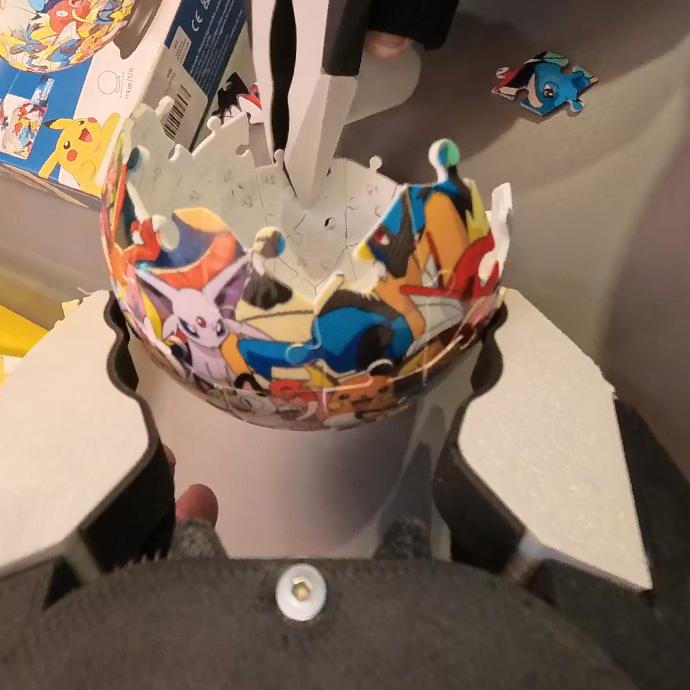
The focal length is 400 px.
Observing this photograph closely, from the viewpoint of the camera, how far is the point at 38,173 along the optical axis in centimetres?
18.7

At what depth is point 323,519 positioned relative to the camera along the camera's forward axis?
199mm

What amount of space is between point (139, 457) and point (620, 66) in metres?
0.245

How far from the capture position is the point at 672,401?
177mm

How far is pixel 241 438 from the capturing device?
0.687 feet

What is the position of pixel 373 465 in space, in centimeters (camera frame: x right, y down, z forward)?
(1.1, 5.5, 19.7)

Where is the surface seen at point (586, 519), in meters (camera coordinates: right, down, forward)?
(0.035, 0.026, 0.067)

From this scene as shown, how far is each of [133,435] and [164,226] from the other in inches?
1.57

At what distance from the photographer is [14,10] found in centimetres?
19.5

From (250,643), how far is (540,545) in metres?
0.041

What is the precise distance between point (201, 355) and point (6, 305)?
254 mm

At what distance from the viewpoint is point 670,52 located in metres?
0.183

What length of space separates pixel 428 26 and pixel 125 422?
166 millimetres

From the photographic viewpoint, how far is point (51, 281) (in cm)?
24.0

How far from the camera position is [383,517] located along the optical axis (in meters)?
0.195

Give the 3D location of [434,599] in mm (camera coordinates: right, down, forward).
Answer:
(10, 30, 52)

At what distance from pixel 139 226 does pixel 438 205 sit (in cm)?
6.0

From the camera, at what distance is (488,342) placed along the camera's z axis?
100 millimetres
